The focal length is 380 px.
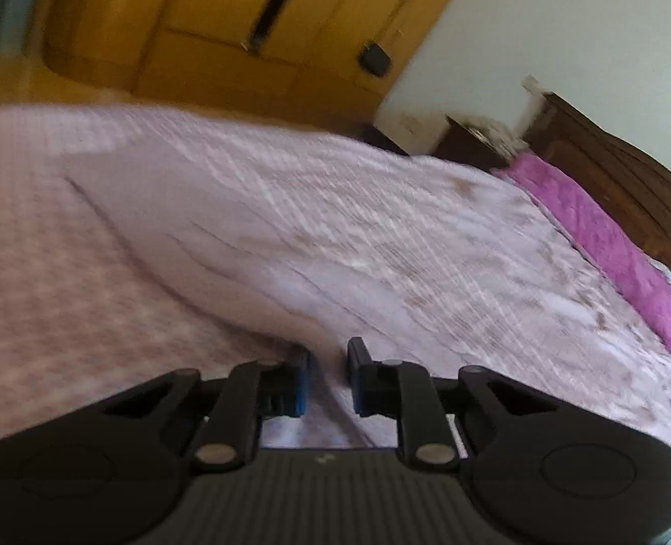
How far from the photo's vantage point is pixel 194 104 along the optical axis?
5.110ft

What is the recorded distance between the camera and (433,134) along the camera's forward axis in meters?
2.254

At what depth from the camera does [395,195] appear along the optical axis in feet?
1.431

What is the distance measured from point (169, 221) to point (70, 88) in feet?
5.216

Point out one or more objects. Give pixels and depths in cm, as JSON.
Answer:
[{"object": "sweater", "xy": [245, 247], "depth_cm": 20.4}]

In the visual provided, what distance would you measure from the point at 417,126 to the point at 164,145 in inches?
92.34

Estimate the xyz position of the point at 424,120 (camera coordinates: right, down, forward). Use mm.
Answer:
(591, -996, 2281)

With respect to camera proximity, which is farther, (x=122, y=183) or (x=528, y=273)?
(x=528, y=273)

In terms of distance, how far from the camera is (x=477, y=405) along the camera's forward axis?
79 millimetres

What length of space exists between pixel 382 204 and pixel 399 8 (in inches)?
81.55

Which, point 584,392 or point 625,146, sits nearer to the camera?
point 584,392

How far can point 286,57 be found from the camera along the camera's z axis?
5.460ft

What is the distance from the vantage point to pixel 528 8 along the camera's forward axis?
1.658 metres

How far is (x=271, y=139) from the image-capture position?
0.393 meters

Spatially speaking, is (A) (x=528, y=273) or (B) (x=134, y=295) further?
(A) (x=528, y=273)

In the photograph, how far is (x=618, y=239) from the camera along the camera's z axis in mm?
1159

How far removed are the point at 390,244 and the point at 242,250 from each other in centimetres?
16.9

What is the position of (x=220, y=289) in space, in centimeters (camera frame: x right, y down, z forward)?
(-5.4, 0.8, 17.3)
